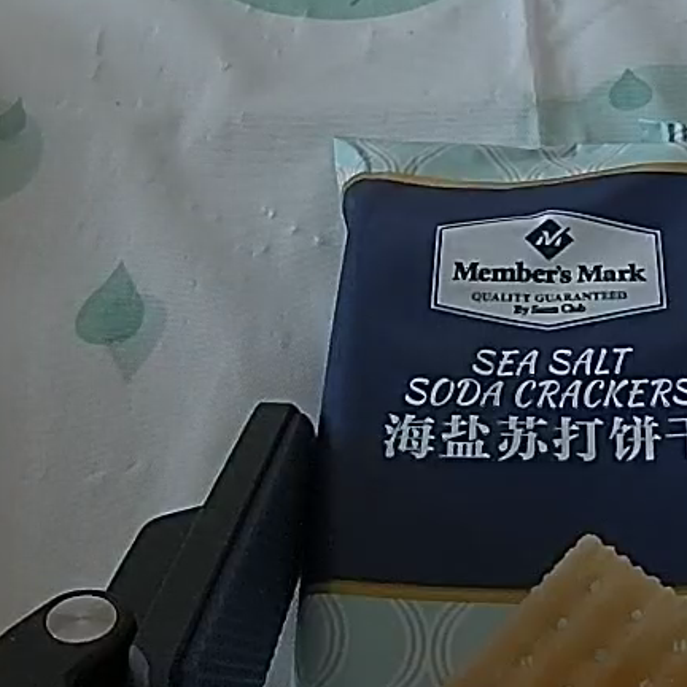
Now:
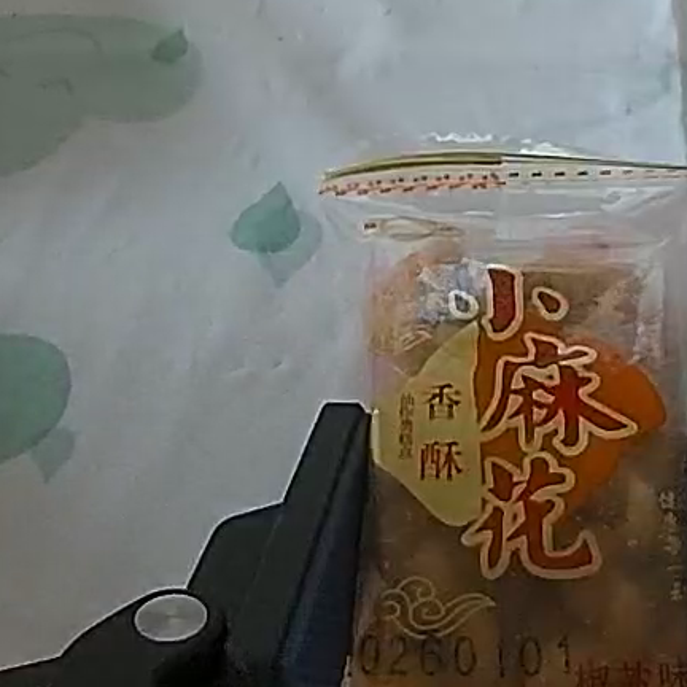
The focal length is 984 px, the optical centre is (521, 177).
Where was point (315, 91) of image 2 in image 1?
[156, 160]
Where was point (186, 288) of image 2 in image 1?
[35, 386]
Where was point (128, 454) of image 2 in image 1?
out of view
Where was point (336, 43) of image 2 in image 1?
[176, 105]
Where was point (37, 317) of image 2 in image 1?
out of view
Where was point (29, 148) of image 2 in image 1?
out of view
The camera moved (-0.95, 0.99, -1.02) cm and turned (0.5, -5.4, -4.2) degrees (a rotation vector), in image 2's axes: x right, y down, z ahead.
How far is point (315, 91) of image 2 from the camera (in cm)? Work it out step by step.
Match in image 1: (156, 160)
Lens distortion: too large to triangulate
Depth ~ 17.6 cm
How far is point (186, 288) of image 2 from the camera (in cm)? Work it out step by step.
Match in image 1: (35, 386)
Lens distortion: too large to triangulate
Depth ~ 14.9 cm
